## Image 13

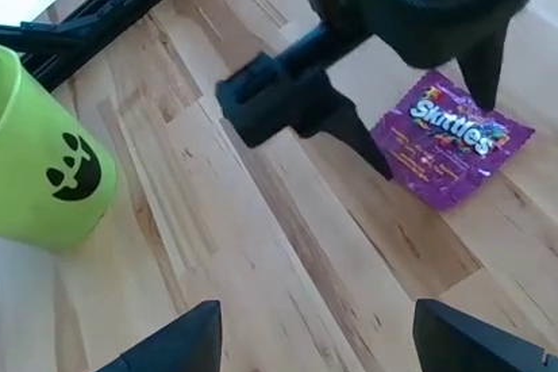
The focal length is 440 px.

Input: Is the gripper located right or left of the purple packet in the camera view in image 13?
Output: left
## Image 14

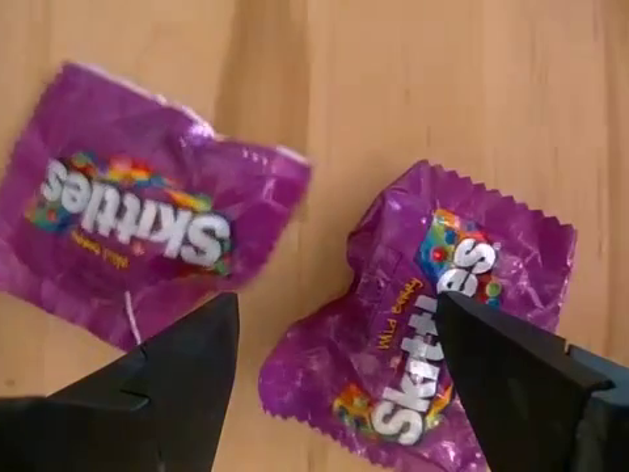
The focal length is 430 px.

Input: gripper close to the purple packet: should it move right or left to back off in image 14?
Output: right
